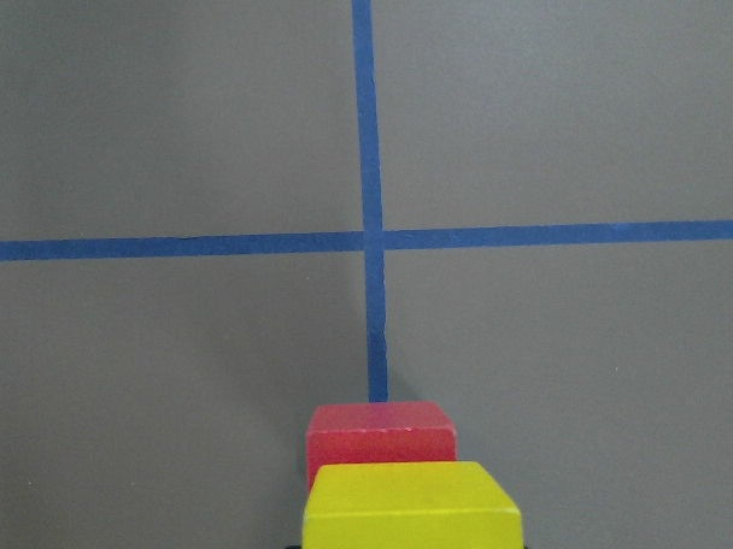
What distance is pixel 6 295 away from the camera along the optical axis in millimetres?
281

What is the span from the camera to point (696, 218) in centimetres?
28.6

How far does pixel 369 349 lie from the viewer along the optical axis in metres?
0.281

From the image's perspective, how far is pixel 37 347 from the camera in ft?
0.919

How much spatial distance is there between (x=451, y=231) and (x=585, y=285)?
7.3 centimetres

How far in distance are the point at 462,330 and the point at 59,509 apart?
21.9 centimetres

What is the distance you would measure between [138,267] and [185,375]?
2.33 inches

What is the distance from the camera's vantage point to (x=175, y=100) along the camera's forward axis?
28.6cm

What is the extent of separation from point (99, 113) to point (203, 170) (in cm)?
6.1

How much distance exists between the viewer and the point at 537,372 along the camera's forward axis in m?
0.282

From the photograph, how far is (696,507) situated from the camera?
27.9cm

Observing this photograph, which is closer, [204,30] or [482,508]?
[482,508]

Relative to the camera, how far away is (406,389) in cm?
28.1

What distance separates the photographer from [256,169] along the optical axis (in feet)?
0.934

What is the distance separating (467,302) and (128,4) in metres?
0.232

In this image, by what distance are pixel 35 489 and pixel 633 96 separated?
36.2 cm

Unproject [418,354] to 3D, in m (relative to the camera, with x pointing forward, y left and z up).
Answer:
(0.282, -0.026, -0.040)

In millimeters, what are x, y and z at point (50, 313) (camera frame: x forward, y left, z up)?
(281, 159, -20)

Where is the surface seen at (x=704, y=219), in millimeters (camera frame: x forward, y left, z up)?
(286, -173, 28)

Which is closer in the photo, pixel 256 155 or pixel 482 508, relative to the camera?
pixel 482 508
